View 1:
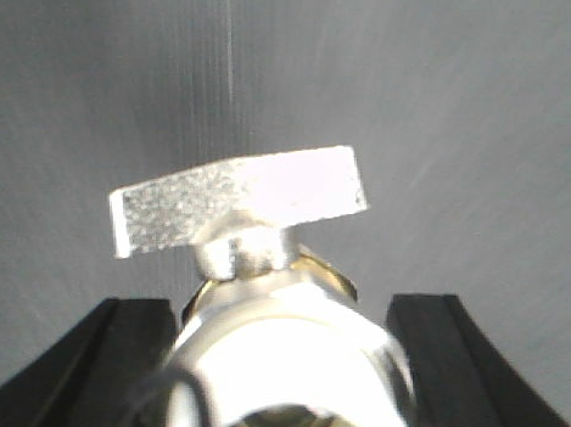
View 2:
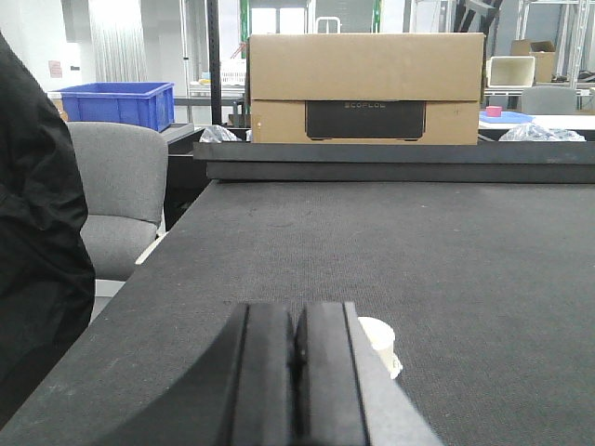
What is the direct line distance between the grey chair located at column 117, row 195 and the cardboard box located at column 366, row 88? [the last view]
About 67.1 cm.
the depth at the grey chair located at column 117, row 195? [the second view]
116.7 cm from the camera.
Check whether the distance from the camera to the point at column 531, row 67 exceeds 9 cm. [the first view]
yes
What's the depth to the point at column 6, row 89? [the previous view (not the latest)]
Roughly 22.7 cm from the viewpoint.
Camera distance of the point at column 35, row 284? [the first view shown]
About 23.1 cm from the camera.
